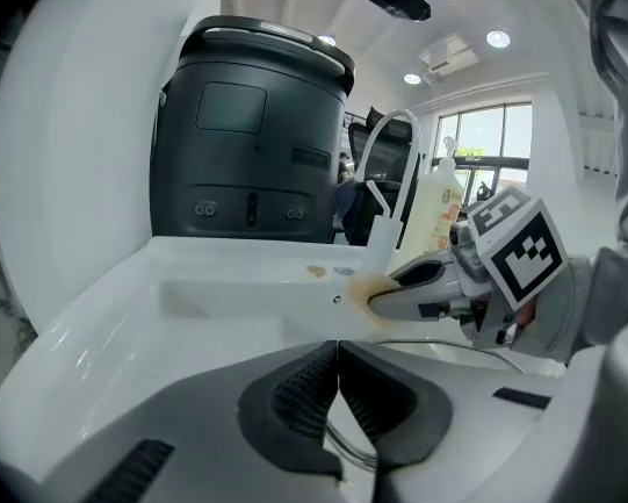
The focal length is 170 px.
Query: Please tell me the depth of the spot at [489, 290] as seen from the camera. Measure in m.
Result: 0.096 meters, roughly.
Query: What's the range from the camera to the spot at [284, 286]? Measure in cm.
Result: I'd say 27.2 centimeters.
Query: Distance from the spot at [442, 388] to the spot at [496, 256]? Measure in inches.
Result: About 3.9 inches.
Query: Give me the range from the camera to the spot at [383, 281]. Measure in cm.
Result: Around 18.2 centimeters.
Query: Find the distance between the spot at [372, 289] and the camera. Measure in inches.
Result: Depth: 7.3 inches.
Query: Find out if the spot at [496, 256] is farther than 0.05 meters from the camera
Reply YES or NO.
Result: YES
